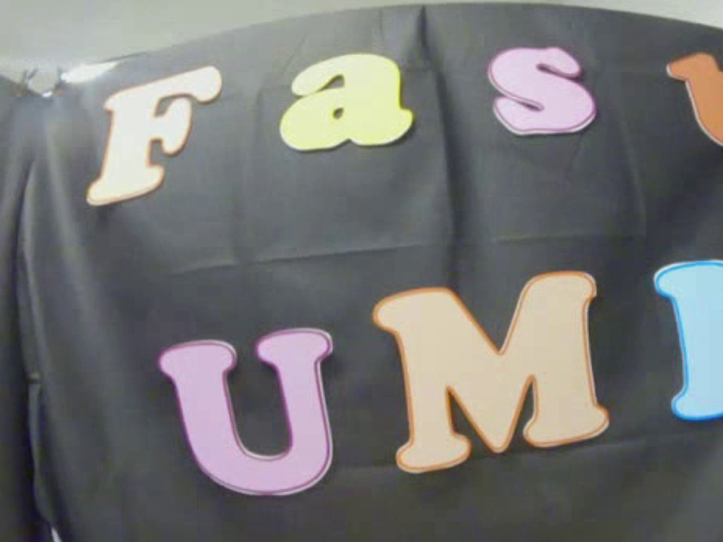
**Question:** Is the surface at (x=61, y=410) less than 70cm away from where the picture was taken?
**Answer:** no

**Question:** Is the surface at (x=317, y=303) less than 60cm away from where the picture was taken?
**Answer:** no

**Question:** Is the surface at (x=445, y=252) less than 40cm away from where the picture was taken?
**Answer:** no

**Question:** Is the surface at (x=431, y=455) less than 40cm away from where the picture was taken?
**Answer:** no

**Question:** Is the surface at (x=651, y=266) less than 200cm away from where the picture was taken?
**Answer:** yes

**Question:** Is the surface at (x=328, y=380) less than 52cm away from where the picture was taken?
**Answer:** no

